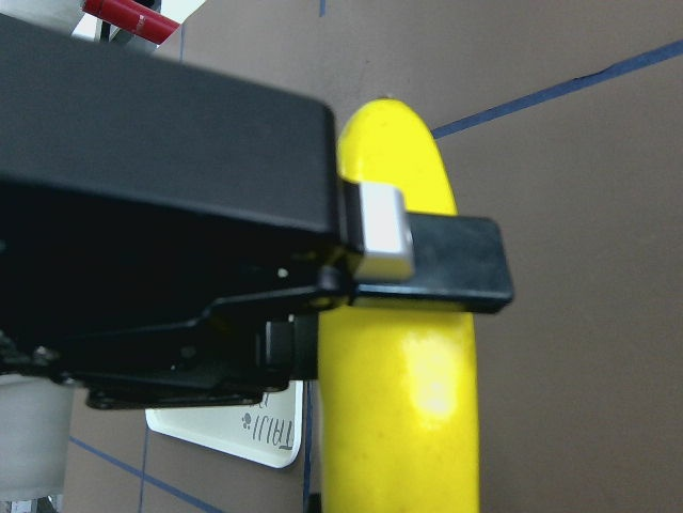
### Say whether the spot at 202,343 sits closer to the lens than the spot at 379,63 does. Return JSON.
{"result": true}

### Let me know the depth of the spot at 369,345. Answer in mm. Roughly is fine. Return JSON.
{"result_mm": 110}

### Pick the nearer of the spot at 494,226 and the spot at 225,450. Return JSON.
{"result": "spot at 494,226"}

